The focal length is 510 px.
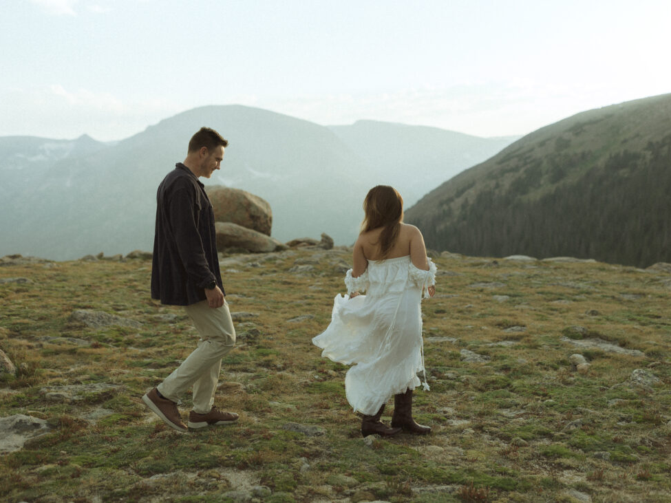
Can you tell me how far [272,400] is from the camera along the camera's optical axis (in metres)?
8.14

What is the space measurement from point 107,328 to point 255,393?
591 centimetres

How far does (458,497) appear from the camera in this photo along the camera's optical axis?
4.94 metres

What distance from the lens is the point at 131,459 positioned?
18.2 feet

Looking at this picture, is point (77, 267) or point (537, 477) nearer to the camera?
point (537, 477)

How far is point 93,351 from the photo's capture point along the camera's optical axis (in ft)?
34.0

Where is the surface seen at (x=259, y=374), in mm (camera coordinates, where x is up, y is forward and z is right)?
(-2285, 9542, -1417)

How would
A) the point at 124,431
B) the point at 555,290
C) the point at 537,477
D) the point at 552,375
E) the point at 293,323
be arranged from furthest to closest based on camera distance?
1. the point at 555,290
2. the point at 293,323
3. the point at 552,375
4. the point at 124,431
5. the point at 537,477

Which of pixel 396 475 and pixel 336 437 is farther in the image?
pixel 336 437

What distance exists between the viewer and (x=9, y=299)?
50.5ft

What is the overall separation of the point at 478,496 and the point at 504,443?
6.21 ft

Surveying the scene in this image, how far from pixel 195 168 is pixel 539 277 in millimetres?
22289

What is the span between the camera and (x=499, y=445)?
21.4ft

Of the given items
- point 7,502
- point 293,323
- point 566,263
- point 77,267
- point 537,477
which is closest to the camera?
point 7,502

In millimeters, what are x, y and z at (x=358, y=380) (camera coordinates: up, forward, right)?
(-1677, 6698, 295)

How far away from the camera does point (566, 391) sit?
28.5ft

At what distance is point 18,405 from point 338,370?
17.7ft

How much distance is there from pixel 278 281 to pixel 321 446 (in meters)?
17.0

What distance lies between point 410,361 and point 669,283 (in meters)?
21.1

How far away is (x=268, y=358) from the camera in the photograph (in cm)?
1053

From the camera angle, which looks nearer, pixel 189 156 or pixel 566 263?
pixel 189 156

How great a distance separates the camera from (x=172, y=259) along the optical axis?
5945 mm

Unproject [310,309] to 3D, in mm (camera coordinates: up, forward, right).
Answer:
(-1865, 16579, -800)
